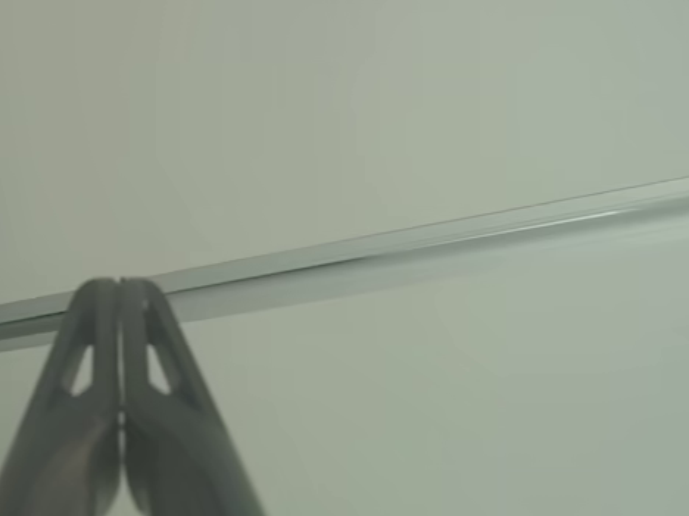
1. please estimate depth for the point at x=22, y=5
No need to be exact.
Approx. 0.57 m
2. How far from the camera would you say the point at x=309, y=96 is? No need to be exact.
Approx. 0.68 m
3. For the point at x=479, y=310 and the point at x=214, y=119, whose distance to the camera is larger?
The point at x=479, y=310
4. So how far away from us is the point at x=289, y=385 in this picture? No need to be exact.
Approx. 0.88 m
5. Quick check: how far is the point at x=34, y=247 from the point at x=214, y=119? No need to be exact.
Approx. 0.23 m
6. distance camera the point at x=203, y=83
No need to be exact.
Approx. 0.66 m
7. Is it more than 1 m from the camera to the point at x=34, y=247?
No
